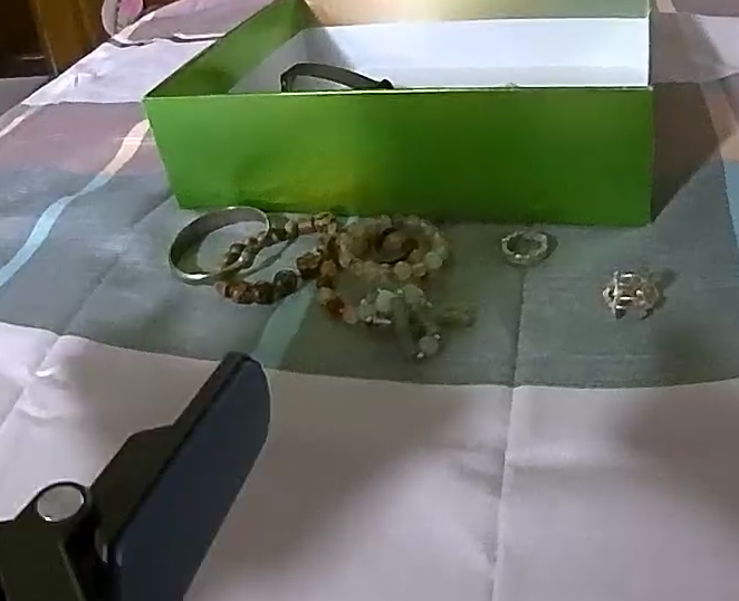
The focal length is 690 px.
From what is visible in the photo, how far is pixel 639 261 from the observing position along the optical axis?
29.4cm

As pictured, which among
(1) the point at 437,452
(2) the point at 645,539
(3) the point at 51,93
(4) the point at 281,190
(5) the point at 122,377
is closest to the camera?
(2) the point at 645,539

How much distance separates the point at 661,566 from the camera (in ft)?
0.62

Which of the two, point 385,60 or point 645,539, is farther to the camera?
point 385,60

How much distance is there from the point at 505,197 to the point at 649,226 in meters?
0.07

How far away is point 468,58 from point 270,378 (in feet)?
1.00

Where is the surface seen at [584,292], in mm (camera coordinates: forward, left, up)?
(289, -92, 3)

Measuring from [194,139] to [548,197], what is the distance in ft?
0.64

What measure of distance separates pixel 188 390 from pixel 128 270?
0.11 meters

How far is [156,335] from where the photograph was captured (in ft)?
1.06

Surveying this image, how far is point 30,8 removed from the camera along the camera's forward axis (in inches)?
123.77

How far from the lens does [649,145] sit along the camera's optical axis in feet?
0.93

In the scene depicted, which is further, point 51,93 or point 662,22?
point 51,93

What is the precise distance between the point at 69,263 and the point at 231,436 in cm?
32.3

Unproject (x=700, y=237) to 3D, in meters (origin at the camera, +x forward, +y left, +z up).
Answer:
(0.298, -0.156, 0.027)

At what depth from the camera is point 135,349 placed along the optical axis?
0.32 meters

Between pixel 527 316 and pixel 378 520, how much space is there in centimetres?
11.1

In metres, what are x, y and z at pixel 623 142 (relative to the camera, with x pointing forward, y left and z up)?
(0.284, -0.112, 0.069)

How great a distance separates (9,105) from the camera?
10.353 feet

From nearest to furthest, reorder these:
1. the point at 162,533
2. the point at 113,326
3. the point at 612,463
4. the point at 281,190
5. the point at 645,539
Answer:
the point at 162,533 → the point at 645,539 → the point at 612,463 → the point at 113,326 → the point at 281,190

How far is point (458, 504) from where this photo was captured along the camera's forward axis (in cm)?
22.5

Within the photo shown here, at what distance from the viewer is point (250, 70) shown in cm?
46.5
